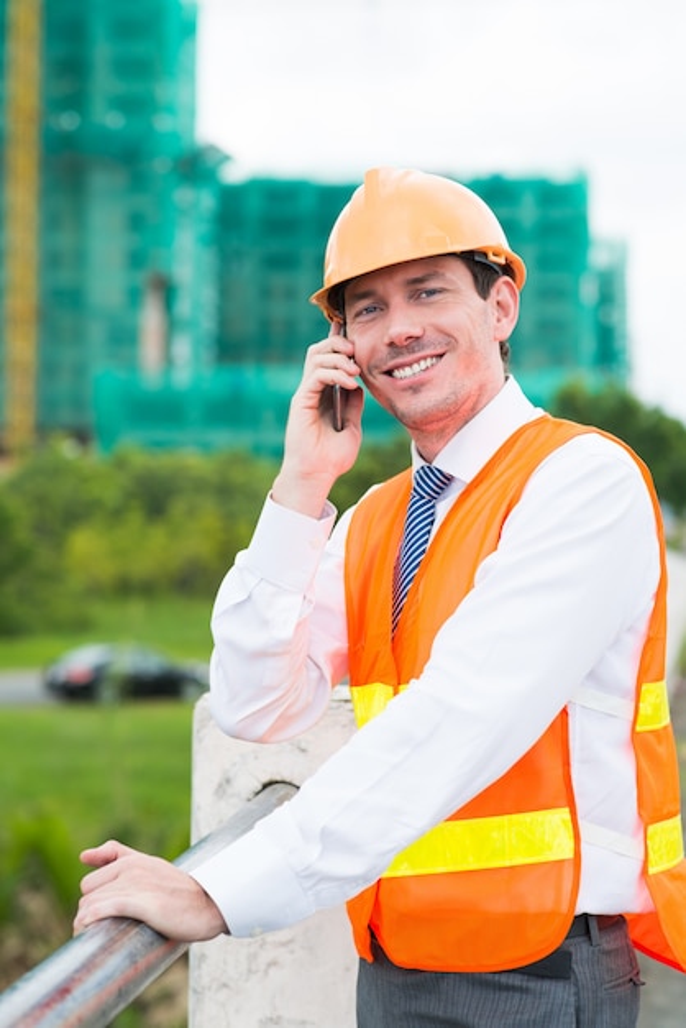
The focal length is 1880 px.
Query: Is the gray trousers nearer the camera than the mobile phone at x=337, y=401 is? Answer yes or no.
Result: yes
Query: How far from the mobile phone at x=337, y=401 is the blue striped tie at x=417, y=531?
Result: approx. 0.8 ft
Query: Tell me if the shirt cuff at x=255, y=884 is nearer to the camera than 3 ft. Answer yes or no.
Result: no
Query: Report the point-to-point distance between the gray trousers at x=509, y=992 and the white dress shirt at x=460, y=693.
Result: approx. 1.4 ft
